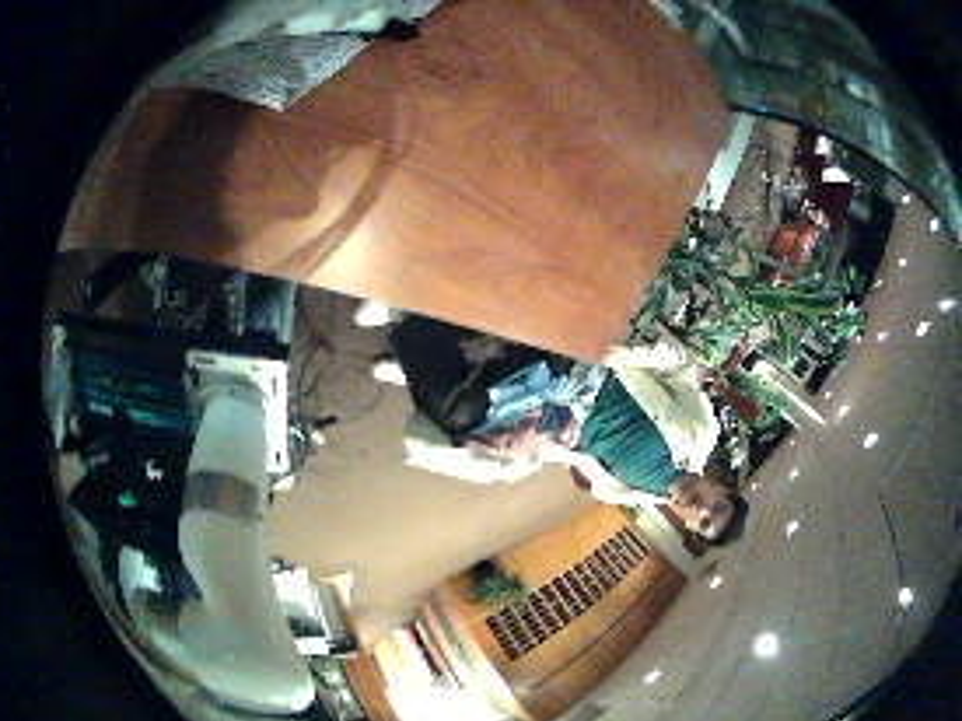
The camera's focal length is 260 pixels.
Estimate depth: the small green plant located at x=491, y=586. 342.1 cm from the camera.
